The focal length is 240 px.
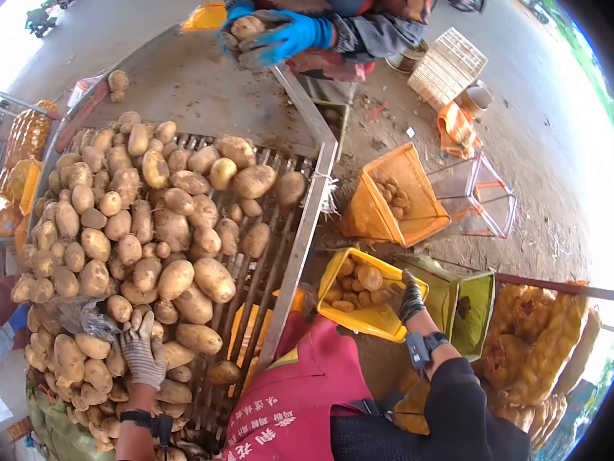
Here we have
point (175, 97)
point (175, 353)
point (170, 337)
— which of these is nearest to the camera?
point (175, 353)

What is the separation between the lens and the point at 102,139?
378mm

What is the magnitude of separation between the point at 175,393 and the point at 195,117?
0.653m

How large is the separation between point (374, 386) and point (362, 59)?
169.7 cm

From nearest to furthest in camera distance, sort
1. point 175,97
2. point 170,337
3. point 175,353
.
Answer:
point 175,353
point 170,337
point 175,97

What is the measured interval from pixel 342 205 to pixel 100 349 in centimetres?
120.1

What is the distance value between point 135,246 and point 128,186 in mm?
122

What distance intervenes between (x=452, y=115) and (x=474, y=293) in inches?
43.24

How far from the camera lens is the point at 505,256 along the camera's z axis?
121.8cm

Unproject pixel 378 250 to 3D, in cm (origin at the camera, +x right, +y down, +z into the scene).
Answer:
(40.0, 10.8, 126.5)

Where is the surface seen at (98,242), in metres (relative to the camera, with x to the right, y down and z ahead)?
(-0.396, 0.020, 0.320)

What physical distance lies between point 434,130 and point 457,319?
114.9 centimetres

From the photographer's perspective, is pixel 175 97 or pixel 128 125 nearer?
pixel 128 125

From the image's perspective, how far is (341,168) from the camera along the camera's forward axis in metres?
1.232

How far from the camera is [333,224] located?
1203mm

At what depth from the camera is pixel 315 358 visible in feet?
1.283

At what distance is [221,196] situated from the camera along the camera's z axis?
47.4cm

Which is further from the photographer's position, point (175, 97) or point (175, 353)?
point (175, 97)

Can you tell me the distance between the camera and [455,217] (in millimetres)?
900

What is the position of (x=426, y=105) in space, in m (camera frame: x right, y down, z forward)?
(0.849, -0.857, 1.312)

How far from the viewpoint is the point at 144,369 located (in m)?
0.311

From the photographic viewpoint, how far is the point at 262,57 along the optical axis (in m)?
0.295
